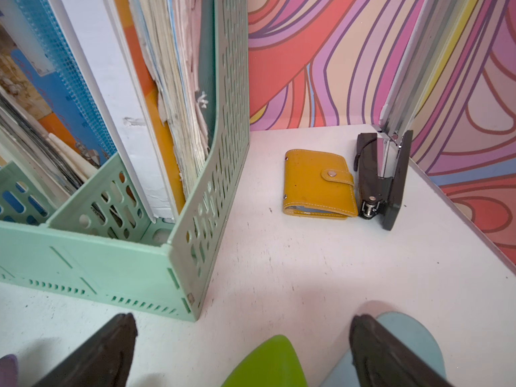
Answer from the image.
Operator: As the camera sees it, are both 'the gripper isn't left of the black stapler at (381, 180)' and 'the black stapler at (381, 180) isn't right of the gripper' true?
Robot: no
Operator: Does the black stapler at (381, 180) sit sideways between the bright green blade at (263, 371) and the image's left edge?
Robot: no
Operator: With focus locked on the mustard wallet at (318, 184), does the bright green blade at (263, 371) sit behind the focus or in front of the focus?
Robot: in front of the focus
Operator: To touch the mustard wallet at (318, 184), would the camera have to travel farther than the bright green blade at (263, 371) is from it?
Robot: yes
